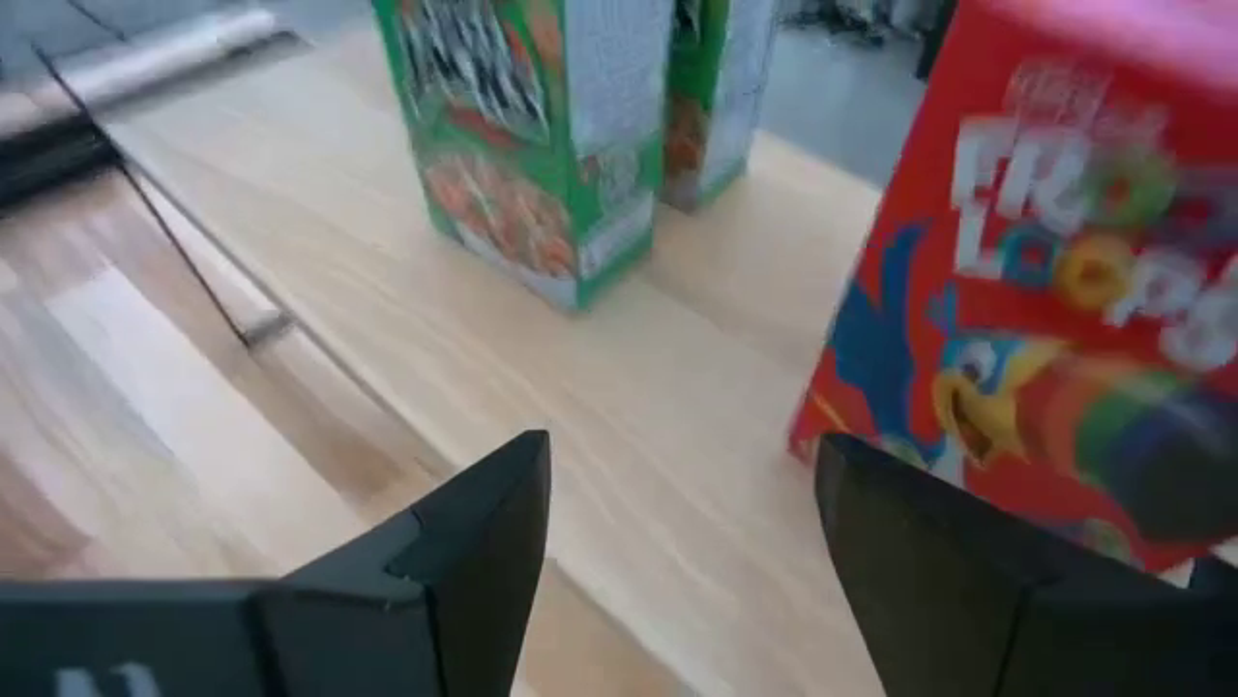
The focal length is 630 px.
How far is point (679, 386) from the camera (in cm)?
19.3
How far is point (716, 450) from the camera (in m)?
0.18
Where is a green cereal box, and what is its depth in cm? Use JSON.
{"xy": [530, 76], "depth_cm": 14.9}
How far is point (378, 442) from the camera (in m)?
0.34
